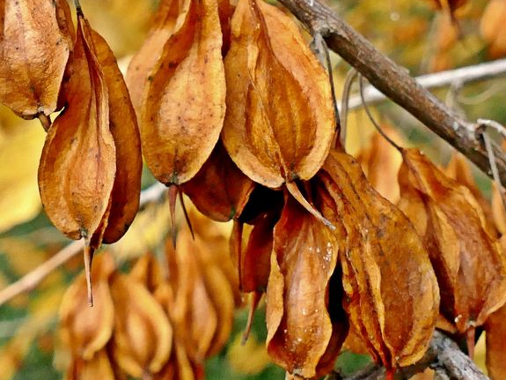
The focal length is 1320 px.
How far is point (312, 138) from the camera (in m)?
0.209
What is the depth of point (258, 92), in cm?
20.7
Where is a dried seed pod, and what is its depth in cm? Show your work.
Position in the image: (80, 150)
Edge pixels: (85, 20), (88, 256)
Apparent size = √((88 - 85)² + (256 - 20)²) = 236 px
Real size ≈ 3.6 cm
Distance from the camera = focal length · real size / apparent size = 1320 · 3.6 / 236 = 20.1 cm
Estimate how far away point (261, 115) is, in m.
0.207
